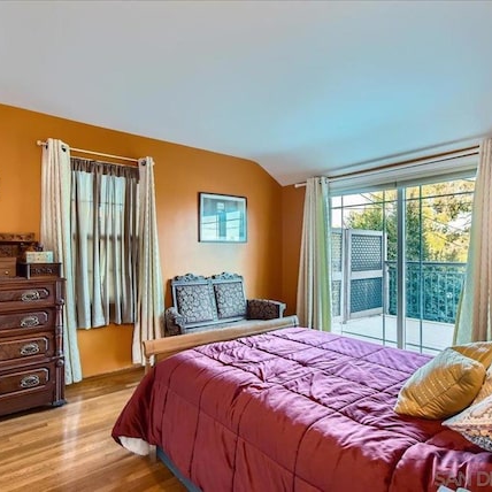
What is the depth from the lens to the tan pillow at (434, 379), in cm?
132.3
